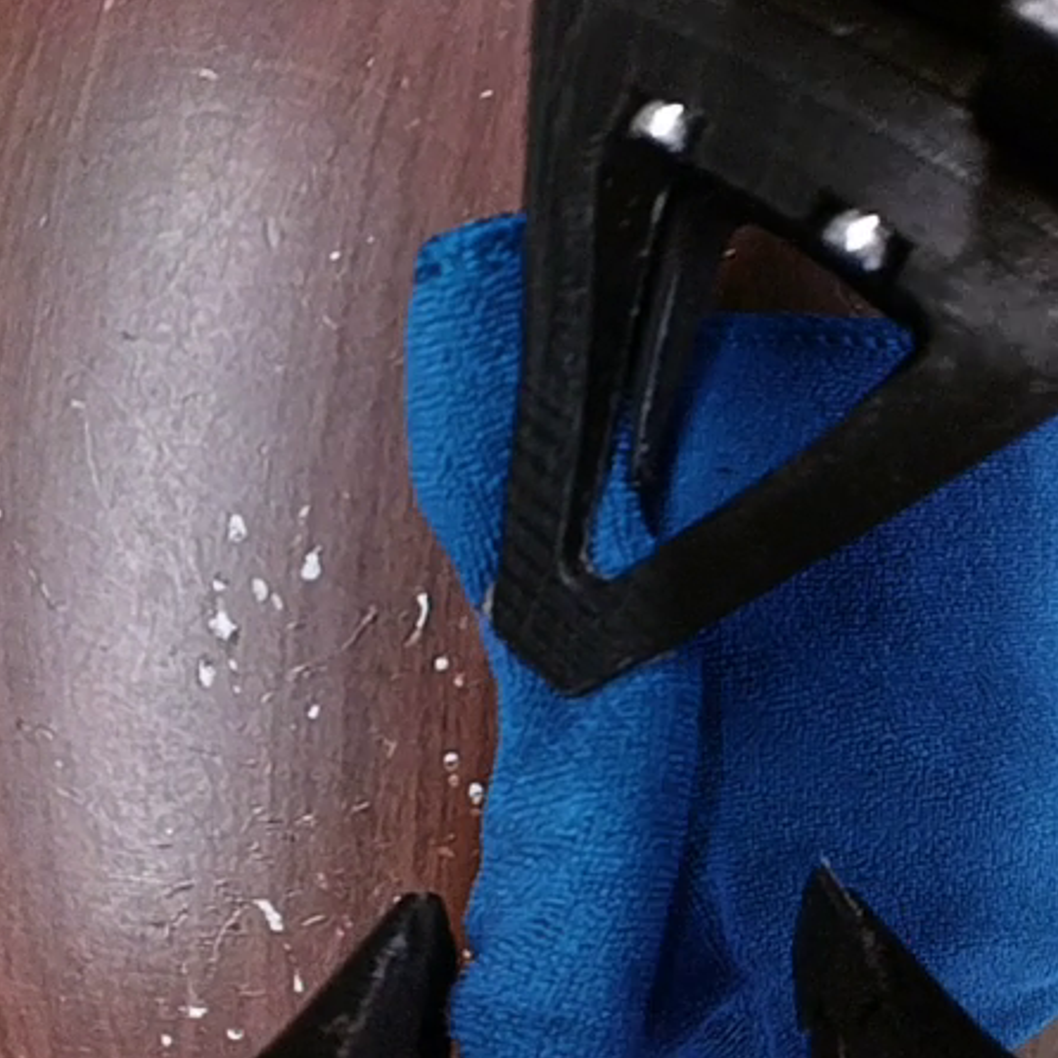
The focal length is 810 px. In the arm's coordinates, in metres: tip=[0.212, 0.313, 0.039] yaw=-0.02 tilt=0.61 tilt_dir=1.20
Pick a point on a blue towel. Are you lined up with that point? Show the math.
Blue towel: pixel (983, 674)
Going straight down, the gripper lands at: (627, 933)
Gap right in the picture ~ 0.067 m
Gap up in the picture ~ 0.028 m
Picture right, in the arm's axes = (cos(yaw), sin(yaw)) = (cos(-0.02), sin(-0.02)) = (1.000, -0.020)
Picture up, in the arm's axes = (-sin(yaw), cos(yaw)) = (0.020, 1.000)
Move = gap right * picture right + gap up * picture up = 0.067 * (1.000, -0.020) + 0.028 * (0.020, 1.000) = (0.068, 0.027) m
Goal = tip + move = (0.212, 0.313) + (0.068, 0.027) = (0.280, 0.340) m
Length of the move = sqrt(0.068**2 + 0.027**2) = 0.073 m
Lined up (within 0.02 m)? 0.073 >= 0.02, so no
